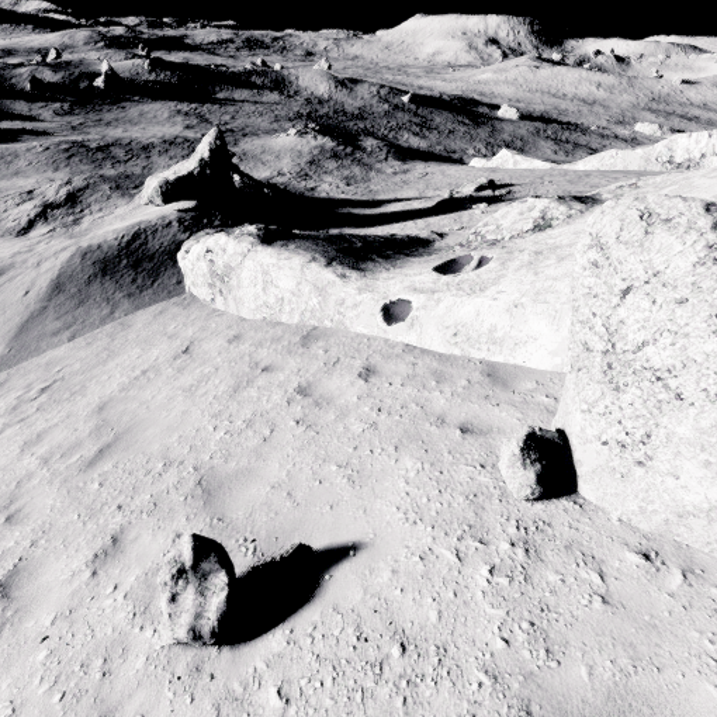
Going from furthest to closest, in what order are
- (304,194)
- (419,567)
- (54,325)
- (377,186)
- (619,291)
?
(377,186) > (304,194) > (54,325) > (419,567) > (619,291)

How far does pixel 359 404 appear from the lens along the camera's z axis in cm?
648

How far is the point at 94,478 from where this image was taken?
6.40m

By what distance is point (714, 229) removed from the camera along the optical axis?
2.97 metres

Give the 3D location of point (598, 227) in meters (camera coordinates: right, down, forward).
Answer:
(1.92, -1.05, 3.54)

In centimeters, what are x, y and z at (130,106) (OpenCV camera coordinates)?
(-3780, -4188, 7489)

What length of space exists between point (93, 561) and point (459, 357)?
5414 mm

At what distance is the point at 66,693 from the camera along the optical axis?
3.61 metres

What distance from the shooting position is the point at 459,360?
7.02 m

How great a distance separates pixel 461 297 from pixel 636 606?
17.4 feet

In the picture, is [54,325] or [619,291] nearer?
[619,291]

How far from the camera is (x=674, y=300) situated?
10.1 feet

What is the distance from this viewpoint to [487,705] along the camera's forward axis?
8.96 ft

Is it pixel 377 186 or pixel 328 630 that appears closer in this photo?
pixel 328 630

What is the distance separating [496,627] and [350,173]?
42990 mm

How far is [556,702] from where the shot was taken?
8.69 ft

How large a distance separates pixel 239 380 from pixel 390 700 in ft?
19.9

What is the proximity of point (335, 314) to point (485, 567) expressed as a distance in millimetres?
6784

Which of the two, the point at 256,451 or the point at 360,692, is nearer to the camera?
the point at 360,692

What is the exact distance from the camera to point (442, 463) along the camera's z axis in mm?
4840

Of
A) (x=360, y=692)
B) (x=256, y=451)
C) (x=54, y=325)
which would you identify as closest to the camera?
(x=360, y=692)

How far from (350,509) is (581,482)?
7.16 ft

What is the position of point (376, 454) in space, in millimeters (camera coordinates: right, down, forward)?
(211, 1126, 5289)
